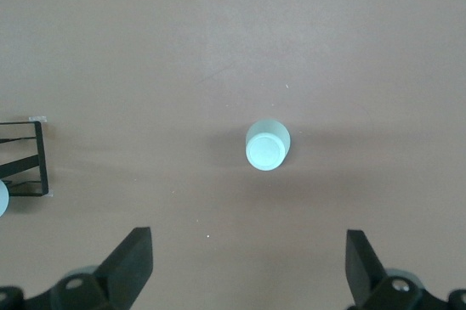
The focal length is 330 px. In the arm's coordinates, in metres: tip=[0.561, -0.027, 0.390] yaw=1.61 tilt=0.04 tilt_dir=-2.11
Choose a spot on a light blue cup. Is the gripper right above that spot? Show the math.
Light blue cup: at (267, 138)
Spot straight below the gripper: (272, 139)
Offset right in the image ≈ -0.007 m
Offset up in the image ≈ 0.002 m
Image right, in the arm's axes = (cos(yaw), sin(yaw)) = (cos(1.61), sin(1.61)) = (-0.039, 0.999)
Image up, in the arm's axes = (-sin(yaw), cos(yaw)) = (-0.999, -0.039)
Move = offset right × image right + offset up × image up = -0.007 × (-0.039, 0.999) + 0.002 × (-0.999, -0.039) = (-0.002, -0.007) m
Target = tip + move = (0.561, -0.027) + (-0.002, -0.007) = (0.559, -0.034) m
Length of the move = √((-0.002)² + (-0.007)²) = 0.007 m
Lined up (within 0.02 m)? 0.007 < 0.02, so yes
